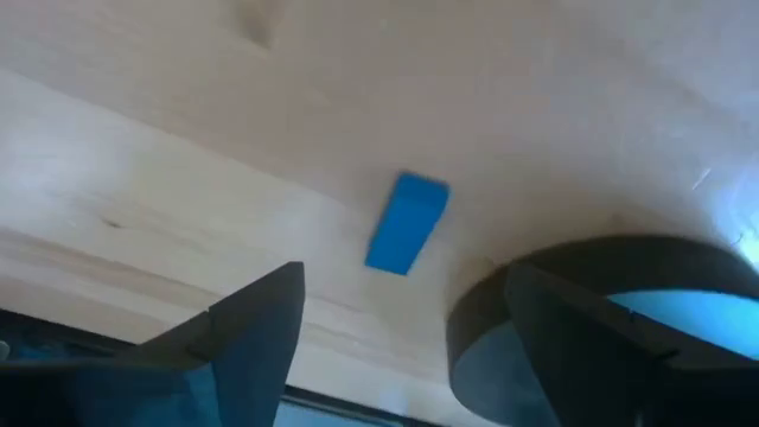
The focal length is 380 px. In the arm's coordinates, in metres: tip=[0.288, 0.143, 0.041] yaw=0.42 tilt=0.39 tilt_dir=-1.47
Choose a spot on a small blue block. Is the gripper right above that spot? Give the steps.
Small blue block: pixel (406, 223)
Spot straight below the gripper: (423, 179)
Offset right in the image ≈ -0.005 m
Offset up in the image ≈ -0.021 m
Image right, in the arm's axes = (cos(yaw), sin(yaw)) = (cos(0.42), sin(0.42)) = (0.913, 0.408)
Image up, in the arm's axes = (-sin(yaw), cos(yaw)) = (-0.408, 0.913)
Move = offset right * image right + offset up * image up = -0.005 * (0.913, 0.408) + (-0.021) * (-0.408, 0.913) = (0.004, -0.021) m
Goal = tip + move = (0.288, 0.143) + (0.004, -0.021) = (0.292, 0.122) m
Length of the move = sqrt(0.004^2 + (-0.021)^2) = 0.021 m
Lined up (within 0.02 m)? 0.021 >= 0.02, so no
